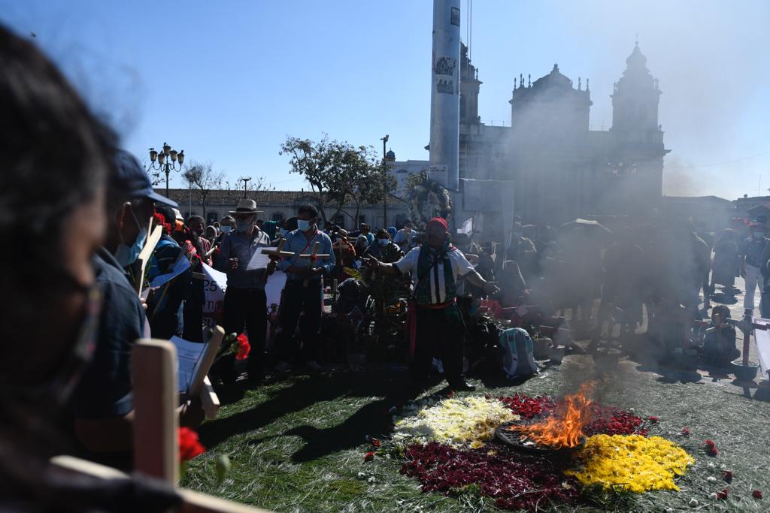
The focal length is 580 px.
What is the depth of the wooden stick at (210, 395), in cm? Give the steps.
Edges: (205, 376), (212, 419)
Actual span ≈ 17.4 cm
Span in the image = √((212 - 205)² + (419 - 376)²) = 44 px
Depth = focal length · actual span / span in the image = 580 · 17.4 / 44 = 229.4 cm
